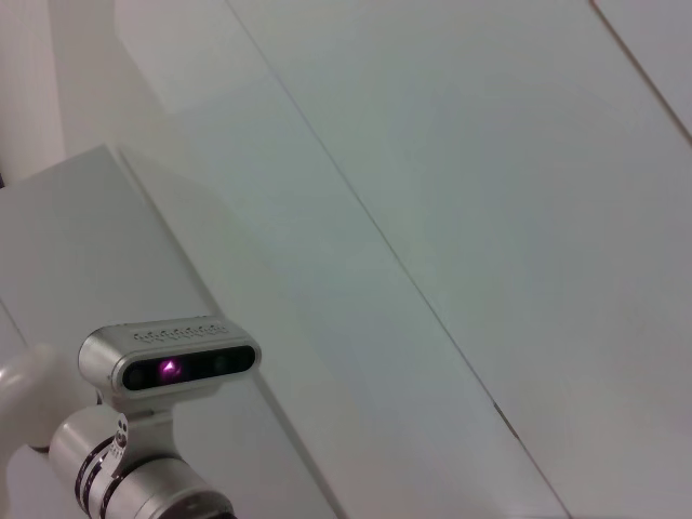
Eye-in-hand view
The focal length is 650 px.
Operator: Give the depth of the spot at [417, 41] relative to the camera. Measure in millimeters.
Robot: around 558 millimeters
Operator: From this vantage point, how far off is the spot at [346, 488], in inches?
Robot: around 49.9 inches
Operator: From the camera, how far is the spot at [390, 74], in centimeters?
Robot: around 60.5 centimeters
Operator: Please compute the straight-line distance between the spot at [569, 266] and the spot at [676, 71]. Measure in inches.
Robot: around 7.3 inches
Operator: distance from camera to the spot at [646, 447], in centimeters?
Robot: around 56.2 centimeters
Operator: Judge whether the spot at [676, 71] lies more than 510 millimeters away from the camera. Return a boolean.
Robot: false
